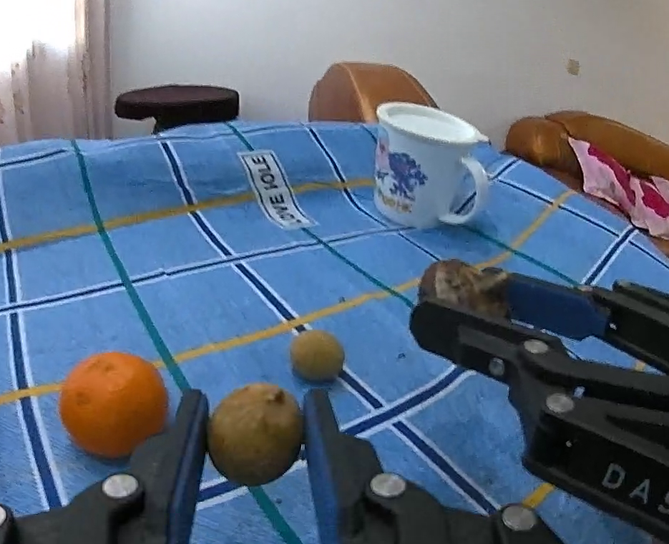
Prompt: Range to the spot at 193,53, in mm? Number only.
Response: 2132

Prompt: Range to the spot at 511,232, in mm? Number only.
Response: 393

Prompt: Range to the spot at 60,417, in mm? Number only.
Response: 145

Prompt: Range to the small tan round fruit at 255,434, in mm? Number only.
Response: 103

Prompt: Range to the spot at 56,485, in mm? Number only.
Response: 132

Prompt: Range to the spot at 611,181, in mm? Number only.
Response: 1929

